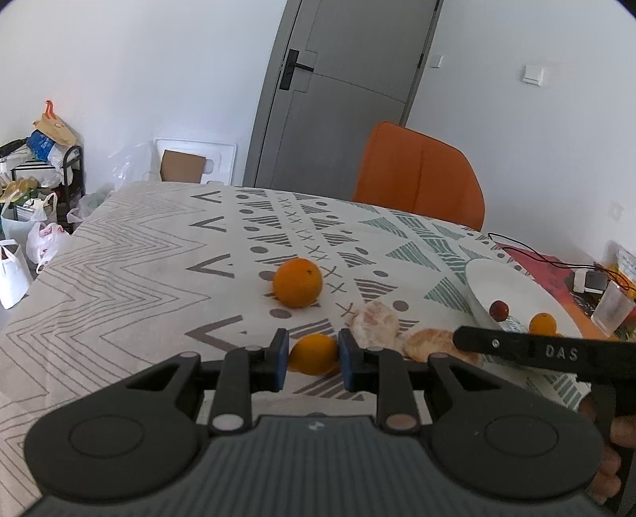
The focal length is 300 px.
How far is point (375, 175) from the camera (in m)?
0.697
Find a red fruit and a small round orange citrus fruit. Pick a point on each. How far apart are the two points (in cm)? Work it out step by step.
Red fruit: at (500, 309), depth: about 28.9 cm
Small round orange citrus fruit: at (297, 284), depth: about 23.1 cm
Difference across the image: about 22.8 cm
Depth difference = 28.9 - 23.1 = 5.8 cm
Total distance = sqrt(difference across the image^2 + depth difference^2) = sqrt(22.8^2 + 5.8^2) = 23.5 cm
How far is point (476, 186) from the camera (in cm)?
81.2
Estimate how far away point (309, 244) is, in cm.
33.5
